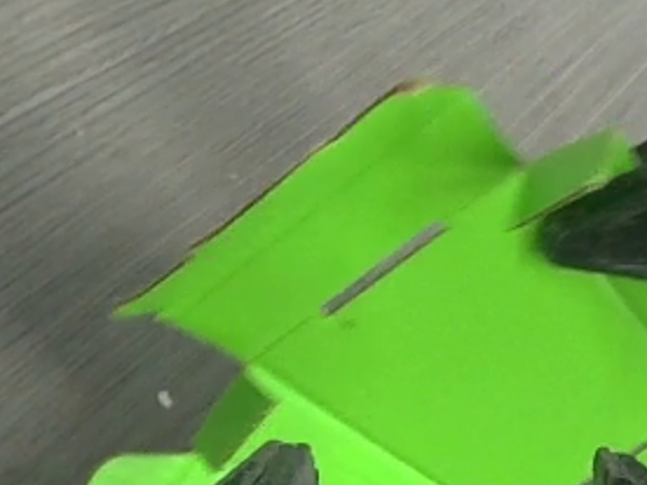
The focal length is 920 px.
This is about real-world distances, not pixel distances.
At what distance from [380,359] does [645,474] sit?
113mm

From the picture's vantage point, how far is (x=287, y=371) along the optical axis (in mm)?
223

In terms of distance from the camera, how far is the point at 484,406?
0.804 feet

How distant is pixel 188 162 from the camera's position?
31.7 cm

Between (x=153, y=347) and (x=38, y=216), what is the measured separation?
50 millimetres

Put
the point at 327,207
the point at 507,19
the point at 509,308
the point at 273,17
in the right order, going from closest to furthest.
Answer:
the point at 327,207 → the point at 509,308 → the point at 273,17 → the point at 507,19

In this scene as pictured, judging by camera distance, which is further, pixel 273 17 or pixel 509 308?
pixel 273 17

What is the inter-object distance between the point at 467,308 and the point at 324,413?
4.6 centimetres

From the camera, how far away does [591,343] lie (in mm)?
238

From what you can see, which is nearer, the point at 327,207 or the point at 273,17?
the point at 327,207

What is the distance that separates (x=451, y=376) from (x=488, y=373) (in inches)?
0.41

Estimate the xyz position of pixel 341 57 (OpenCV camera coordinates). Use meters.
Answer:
(0.008, -0.072, 0.375)

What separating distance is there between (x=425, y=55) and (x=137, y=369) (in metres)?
0.197

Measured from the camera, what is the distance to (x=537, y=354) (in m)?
0.237

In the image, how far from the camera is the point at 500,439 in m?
0.255

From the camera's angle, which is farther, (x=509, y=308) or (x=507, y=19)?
(x=507, y=19)

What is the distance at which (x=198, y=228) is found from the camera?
1.026 feet

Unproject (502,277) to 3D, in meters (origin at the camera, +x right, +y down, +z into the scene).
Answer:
(0.043, 0.008, 0.217)

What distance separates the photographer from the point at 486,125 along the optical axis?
18.6cm

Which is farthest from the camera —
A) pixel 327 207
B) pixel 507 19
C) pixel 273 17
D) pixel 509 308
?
pixel 507 19

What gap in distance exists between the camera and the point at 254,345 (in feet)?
0.711

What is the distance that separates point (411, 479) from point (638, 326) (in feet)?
0.253

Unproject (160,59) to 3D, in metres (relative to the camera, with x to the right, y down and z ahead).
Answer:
(-0.052, -0.059, 0.321)
